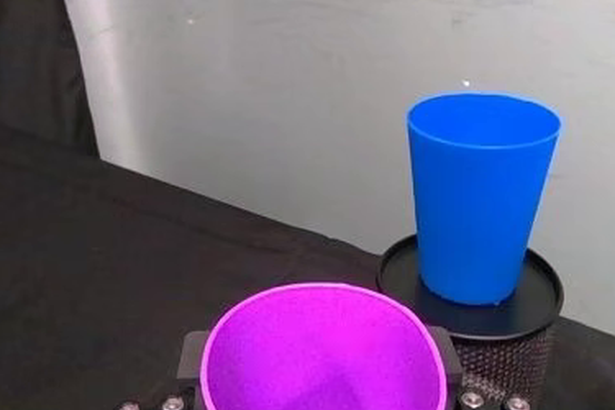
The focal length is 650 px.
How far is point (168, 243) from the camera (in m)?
0.515
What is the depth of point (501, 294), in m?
0.286
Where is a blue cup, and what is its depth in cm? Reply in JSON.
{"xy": [476, 163], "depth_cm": 24.9}
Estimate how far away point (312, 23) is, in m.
0.791
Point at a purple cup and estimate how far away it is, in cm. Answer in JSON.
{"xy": [323, 376], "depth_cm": 16.5}
